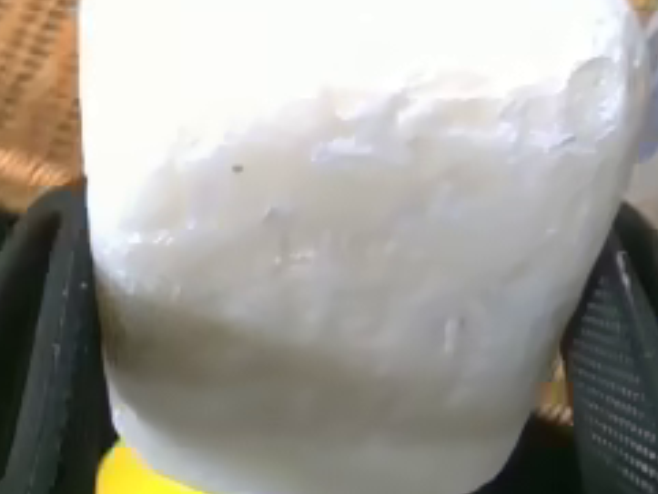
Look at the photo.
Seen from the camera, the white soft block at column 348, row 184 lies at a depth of 9.9 cm.
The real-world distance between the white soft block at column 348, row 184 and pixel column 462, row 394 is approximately 3.7 cm.
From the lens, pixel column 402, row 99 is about 9.5 cm away.
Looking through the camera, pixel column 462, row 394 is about 12.0 cm away.
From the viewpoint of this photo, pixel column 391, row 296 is 10.9 cm away.
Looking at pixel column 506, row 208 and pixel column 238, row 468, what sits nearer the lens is pixel column 506, row 208.
